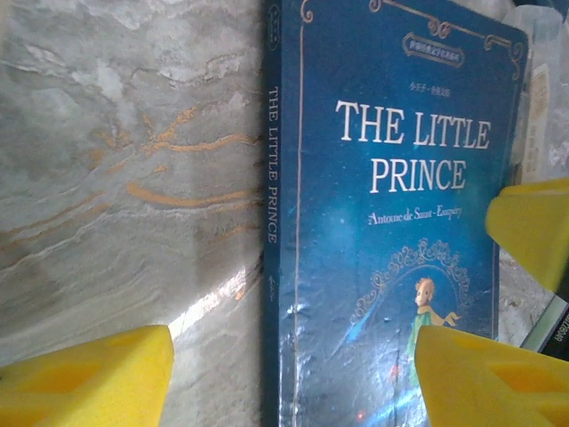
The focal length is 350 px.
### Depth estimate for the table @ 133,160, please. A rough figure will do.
It's 9 cm away.

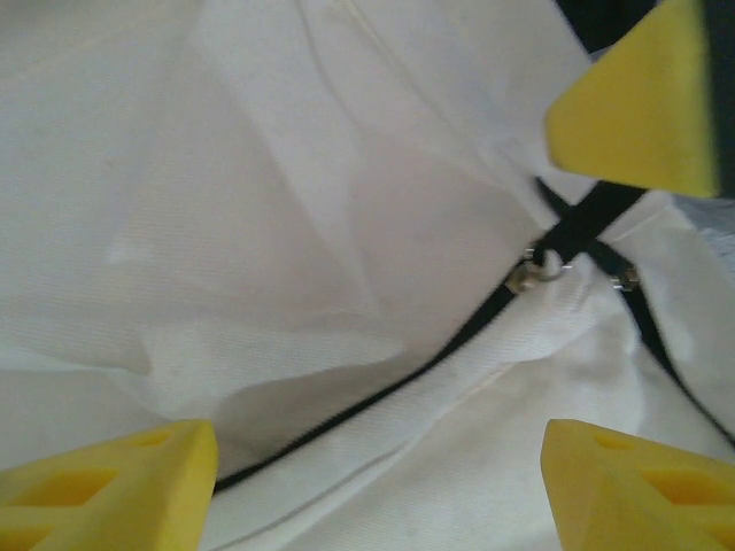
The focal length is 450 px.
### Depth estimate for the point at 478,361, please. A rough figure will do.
It's 15 cm away.

